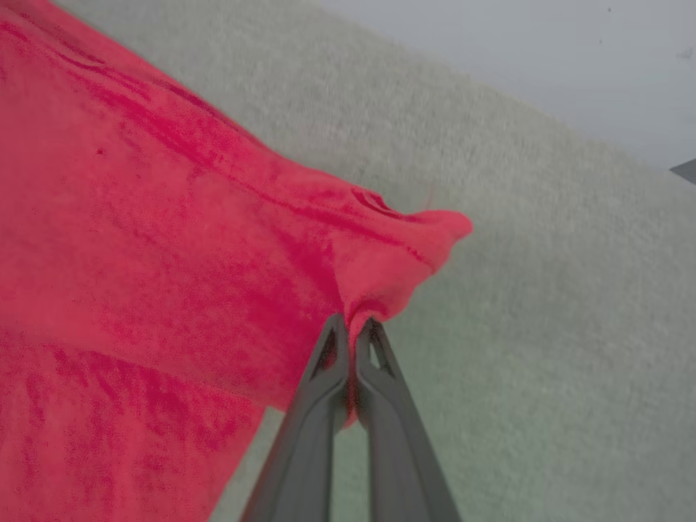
1. What's the distance to pixel (640, 459) from the camera position?
6.5 in
2. What's the distance to pixel (84, 483) from the camera position?
5.8 in
3. What's the distance to pixel (185, 147) from the camera position?
7.0 in
4. What's the distance to pixel (72, 459) from the camera position?
5.9 in
5. What's the distance to pixel (104, 439) from the camera position?
6.0 in
6. What's the distance to pixel (177, 357) from the camera position?
6.4 in
7. How far from the camera would you say pixel (64, 362) is?
6.1 in
